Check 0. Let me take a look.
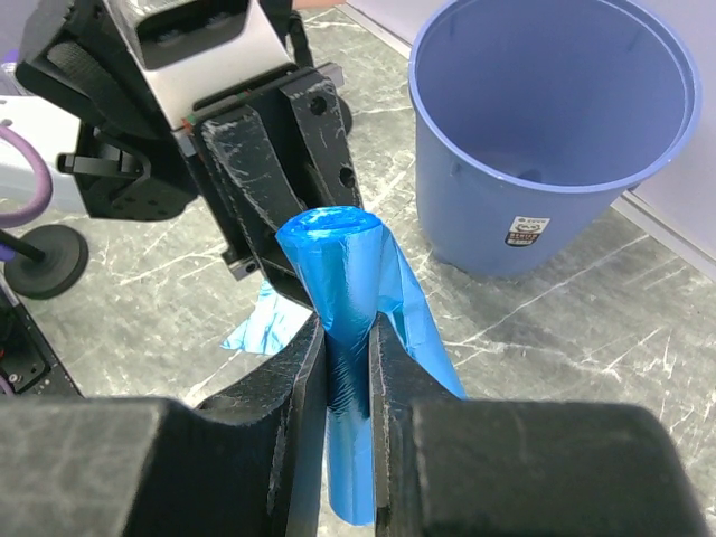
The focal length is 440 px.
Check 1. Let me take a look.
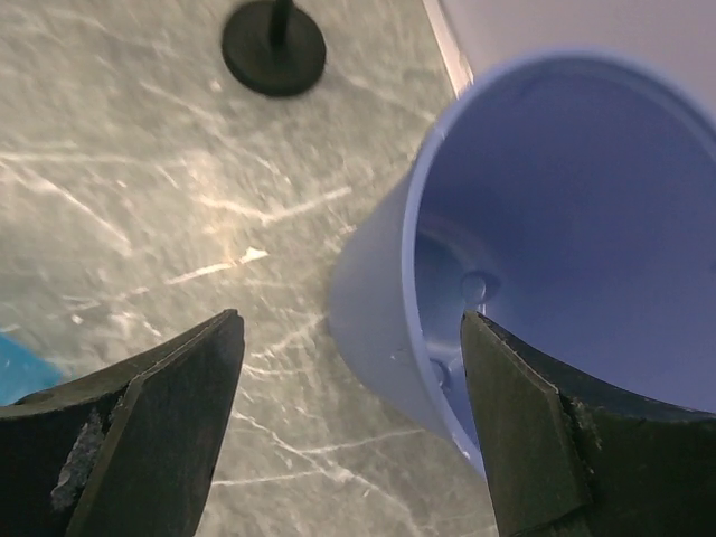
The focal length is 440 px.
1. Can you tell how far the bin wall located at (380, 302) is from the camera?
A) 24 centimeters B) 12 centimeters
A)
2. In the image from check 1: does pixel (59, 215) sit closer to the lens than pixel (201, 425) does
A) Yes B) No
B)
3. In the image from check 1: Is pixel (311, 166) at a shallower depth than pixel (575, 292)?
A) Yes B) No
B)
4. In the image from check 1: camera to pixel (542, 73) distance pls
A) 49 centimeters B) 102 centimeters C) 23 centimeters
C)
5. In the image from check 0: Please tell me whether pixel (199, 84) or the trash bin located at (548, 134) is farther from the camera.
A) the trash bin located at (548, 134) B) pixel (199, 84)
A)
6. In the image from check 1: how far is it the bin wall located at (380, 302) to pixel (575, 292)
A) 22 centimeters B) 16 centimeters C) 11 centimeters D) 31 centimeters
A)
